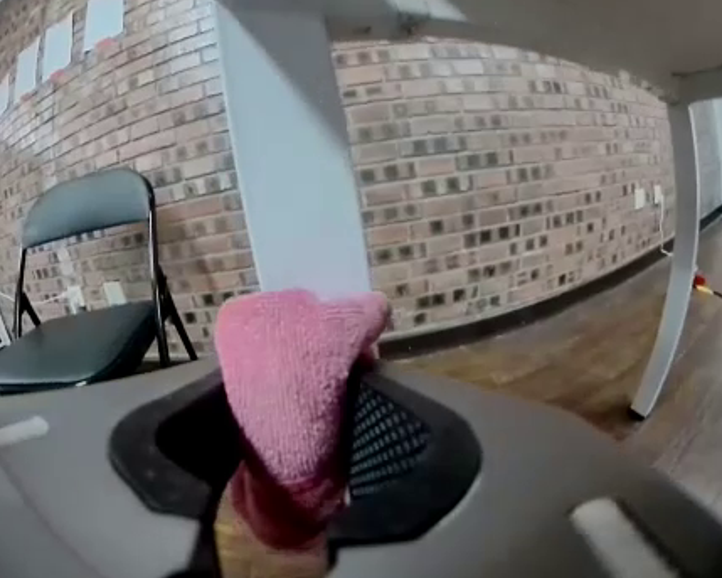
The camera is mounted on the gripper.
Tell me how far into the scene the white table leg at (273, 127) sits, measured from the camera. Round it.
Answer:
0.09 m, roughly.
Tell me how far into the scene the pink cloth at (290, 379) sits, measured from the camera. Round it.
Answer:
0.08 m, roughly.
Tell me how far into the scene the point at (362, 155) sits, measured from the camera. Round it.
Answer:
0.69 m, roughly.
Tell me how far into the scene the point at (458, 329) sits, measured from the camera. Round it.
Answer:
0.94 m, roughly.
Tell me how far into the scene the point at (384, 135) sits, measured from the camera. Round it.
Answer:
0.68 m, roughly.
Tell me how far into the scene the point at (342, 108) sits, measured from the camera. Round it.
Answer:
0.10 m, roughly.
